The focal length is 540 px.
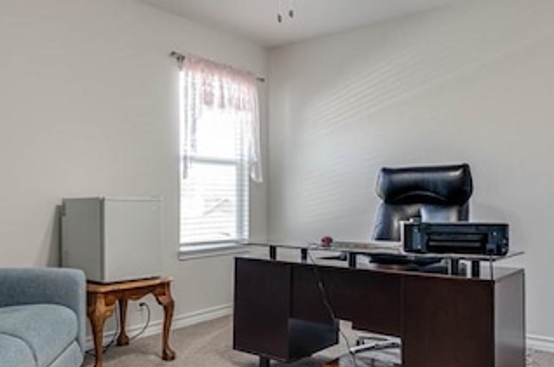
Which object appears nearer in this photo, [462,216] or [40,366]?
[40,366]

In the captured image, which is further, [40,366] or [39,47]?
[39,47]

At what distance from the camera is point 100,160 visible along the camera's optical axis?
3.58 m

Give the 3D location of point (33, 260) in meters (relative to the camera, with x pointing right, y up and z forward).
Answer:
(-1.50, -0.47, 3.15)

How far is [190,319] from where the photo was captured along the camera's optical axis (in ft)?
13.7

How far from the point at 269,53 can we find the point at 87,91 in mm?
2116

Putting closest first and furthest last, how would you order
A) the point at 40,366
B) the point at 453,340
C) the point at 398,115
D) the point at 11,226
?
the point at 40,366, the point at 453,340, the point at 11,226, the point at 398,115

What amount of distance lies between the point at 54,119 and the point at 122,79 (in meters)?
0.64

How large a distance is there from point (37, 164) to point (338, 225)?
8.37 ft

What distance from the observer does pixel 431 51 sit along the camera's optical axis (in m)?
4.31

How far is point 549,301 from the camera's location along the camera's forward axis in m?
3.81

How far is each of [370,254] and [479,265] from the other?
49 centimetres

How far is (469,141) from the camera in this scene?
415cm

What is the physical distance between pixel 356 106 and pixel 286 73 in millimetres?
801

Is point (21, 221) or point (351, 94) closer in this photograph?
point (21, 221)

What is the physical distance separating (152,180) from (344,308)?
182 centimetres

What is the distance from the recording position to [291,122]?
503 cm

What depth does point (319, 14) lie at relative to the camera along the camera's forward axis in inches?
170

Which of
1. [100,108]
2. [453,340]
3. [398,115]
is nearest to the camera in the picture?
[453,340]

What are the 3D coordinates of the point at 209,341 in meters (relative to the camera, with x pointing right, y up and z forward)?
(-0.48, -1.11, 3.70)

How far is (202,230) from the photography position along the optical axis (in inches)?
174

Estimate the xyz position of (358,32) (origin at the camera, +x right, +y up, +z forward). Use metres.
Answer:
(0.65, 1.25, 4.65)

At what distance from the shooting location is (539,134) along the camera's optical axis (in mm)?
3886
